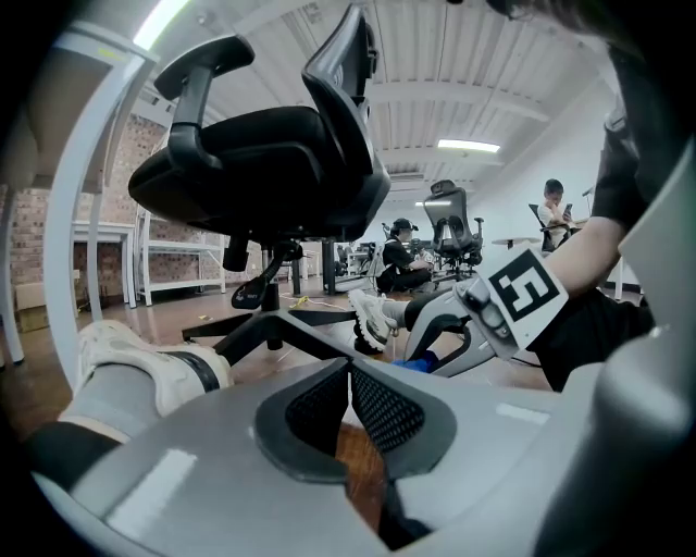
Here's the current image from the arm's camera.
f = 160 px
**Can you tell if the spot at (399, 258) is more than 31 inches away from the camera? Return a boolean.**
true

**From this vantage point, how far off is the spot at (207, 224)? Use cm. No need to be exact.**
32 centimetres

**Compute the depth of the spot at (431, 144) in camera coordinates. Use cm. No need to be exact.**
273 centimetres

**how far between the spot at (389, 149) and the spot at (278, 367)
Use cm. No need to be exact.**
427 centimetres

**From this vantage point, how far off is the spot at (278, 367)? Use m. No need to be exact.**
0.41 metres

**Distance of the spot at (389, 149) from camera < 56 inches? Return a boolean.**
false

